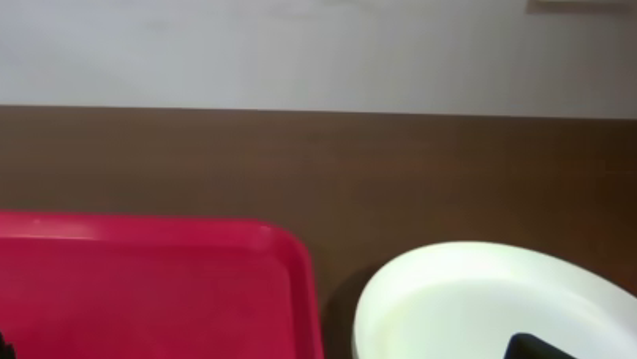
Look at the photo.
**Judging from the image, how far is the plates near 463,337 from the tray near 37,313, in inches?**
10.3 inches.

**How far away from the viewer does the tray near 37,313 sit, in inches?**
11.9 inches.

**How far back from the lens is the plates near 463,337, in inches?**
12.7 inches.

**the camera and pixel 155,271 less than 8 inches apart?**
No.

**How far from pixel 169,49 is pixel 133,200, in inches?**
8.9 inches.

